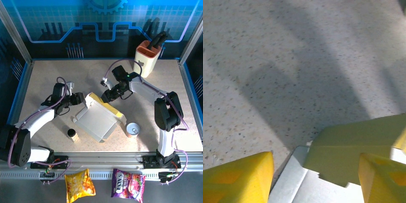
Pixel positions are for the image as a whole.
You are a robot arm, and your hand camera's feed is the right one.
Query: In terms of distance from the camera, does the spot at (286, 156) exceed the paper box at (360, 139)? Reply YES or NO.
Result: YES
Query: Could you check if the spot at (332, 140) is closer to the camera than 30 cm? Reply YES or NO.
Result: YES
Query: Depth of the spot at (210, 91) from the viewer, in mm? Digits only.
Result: 183
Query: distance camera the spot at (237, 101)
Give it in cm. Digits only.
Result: 19.2
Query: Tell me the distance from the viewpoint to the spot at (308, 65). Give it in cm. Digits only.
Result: 24.5
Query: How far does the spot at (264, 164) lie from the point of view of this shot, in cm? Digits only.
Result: 8.0
